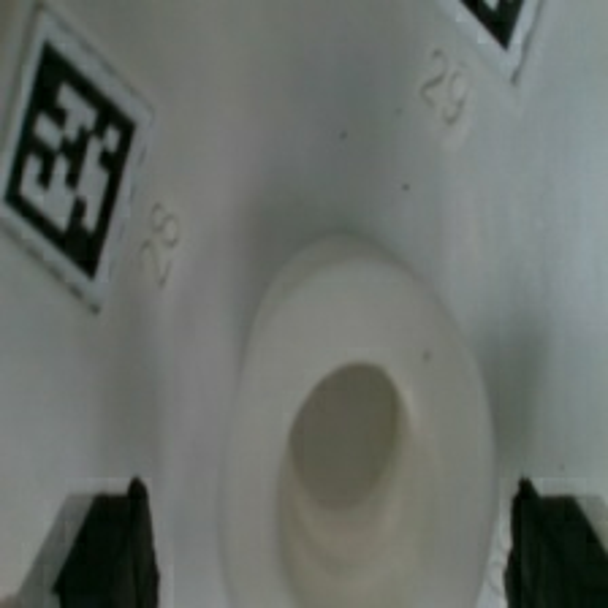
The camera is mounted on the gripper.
Let me know whether the spot at <6, 460> is farther from the camera than 8 in. no
Need depth of the spot at <4, 196> from the camera. [inches] Answer in a sentence. The spot at <4, 196> appears at a camera distance of 3 in.
What's the range from the camera to the spot at <80, 66> in inches? Answer in a sentence. Relative to the camera, the spot at <80, 66> sits at a depth of 3 in.
Is the spot at <302, 166> nearer than 8 in to the camera or not? yes
How far off is the spot at <131, 69> from whoever took this picture in inches? Answer in a sentence. Measured from the camera, the spot at <131, 69> is 3 in away.
What's the z-distance of the spot at <289, 55> from the camera in inches? Answer in a sentence. From the lens, the spot at <289, 55> is about 3 in away.
Let me know the depth of the spot at <210, 210>. [inches] Answer in a sentence. The estimated depth of the spot at <210, 210> from the camera is 3 in.
